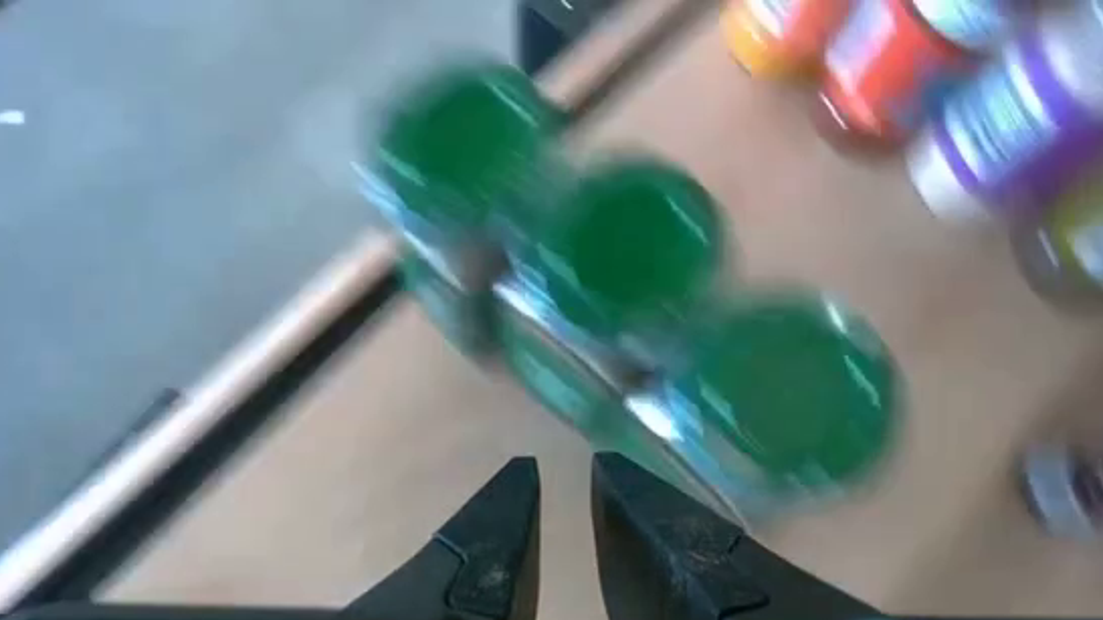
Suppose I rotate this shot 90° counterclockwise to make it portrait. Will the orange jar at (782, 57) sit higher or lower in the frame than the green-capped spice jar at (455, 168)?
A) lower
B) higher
B

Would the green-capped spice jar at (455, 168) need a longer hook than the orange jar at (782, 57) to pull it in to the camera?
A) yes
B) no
B

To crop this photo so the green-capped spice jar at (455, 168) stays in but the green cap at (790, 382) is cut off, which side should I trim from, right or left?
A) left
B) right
B

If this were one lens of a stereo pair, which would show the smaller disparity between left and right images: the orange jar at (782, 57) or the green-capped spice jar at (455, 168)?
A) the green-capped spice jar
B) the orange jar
B

